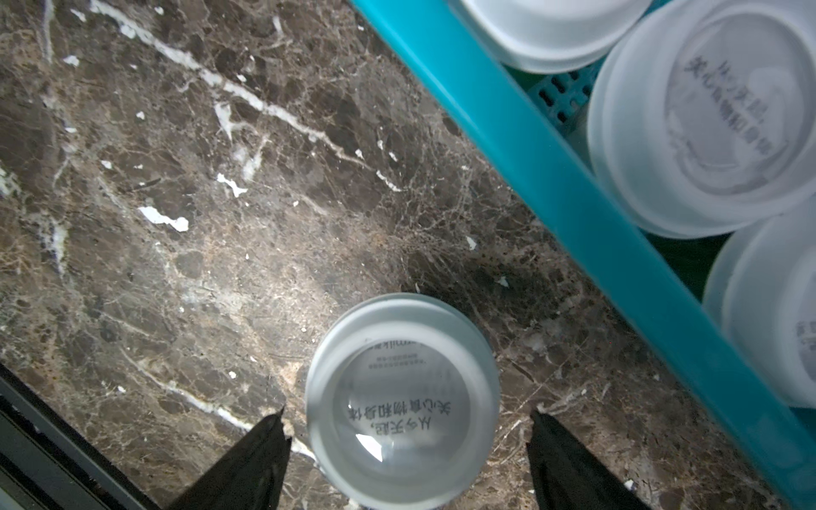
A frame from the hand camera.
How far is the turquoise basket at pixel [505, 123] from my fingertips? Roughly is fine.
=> 9 cm
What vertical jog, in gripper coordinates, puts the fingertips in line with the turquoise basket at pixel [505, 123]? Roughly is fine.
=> up by 9 cm
